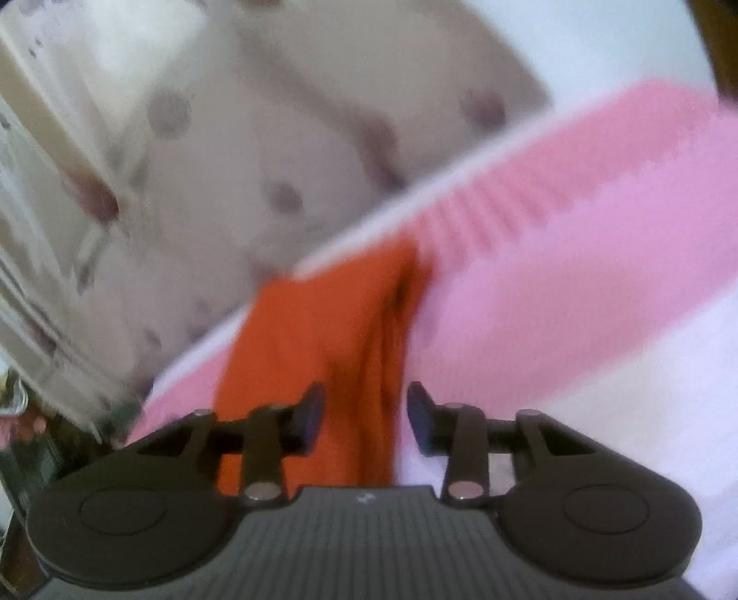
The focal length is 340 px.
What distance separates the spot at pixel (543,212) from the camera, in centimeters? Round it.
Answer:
25
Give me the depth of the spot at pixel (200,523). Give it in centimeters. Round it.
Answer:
5
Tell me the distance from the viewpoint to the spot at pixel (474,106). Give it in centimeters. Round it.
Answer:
39
